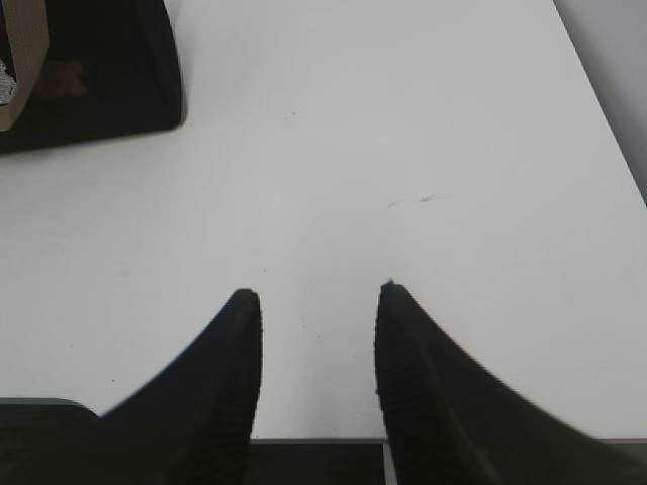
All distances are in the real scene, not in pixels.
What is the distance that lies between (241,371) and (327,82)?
434mm

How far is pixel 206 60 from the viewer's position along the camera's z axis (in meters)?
0.509

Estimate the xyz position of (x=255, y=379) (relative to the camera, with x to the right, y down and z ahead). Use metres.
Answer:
(-0.016, 0.035, 0.111)

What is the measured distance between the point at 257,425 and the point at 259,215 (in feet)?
0.525

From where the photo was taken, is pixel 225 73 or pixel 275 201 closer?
pixel 275 201

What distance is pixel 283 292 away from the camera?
36.0cm

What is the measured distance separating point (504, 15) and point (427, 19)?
0.088 meters

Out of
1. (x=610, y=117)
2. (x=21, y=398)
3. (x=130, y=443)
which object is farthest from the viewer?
(x=610, y=117)

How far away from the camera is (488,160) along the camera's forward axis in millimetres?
435

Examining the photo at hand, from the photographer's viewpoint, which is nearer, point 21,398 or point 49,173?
point 21,398

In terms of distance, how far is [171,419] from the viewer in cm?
6.8

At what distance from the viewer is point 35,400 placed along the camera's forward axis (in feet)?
1.034

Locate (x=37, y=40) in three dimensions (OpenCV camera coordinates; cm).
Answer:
(-17.2, -11.0, 29.9)

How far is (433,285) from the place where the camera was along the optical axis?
36.4 cm

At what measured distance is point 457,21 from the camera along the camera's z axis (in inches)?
21.74

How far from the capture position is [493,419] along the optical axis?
0.068 m

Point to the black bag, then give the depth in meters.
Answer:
(96, 71), 0.329 meters

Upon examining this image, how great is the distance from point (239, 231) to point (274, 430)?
0.151m
